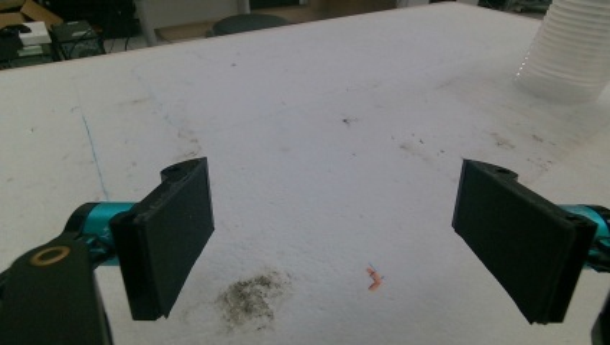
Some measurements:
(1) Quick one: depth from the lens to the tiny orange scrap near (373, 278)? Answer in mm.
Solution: 141 mm
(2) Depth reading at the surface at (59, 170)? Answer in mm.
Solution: 191 mm
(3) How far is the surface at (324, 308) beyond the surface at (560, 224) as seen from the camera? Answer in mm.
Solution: 65 mm
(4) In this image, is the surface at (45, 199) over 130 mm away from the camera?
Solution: yep
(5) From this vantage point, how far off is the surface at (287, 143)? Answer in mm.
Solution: 223 mm
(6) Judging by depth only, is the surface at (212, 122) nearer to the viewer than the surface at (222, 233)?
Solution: nope
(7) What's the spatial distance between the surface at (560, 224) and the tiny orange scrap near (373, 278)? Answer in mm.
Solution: 88 mm
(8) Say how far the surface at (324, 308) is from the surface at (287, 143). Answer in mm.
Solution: 123 mm
